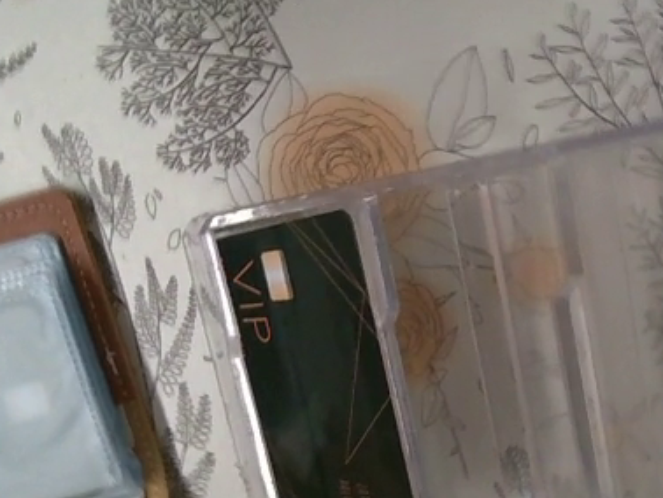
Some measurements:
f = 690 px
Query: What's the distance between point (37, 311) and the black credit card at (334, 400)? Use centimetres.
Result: 7.9 centimetres.
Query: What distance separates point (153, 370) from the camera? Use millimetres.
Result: 185 millimetres.
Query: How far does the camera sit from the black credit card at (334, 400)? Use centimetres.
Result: 14.3 centimetres.
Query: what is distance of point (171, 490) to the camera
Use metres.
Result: 0.186 metres.
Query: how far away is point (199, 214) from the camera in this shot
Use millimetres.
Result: 181 millimetres.
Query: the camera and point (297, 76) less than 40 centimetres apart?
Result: Yes.
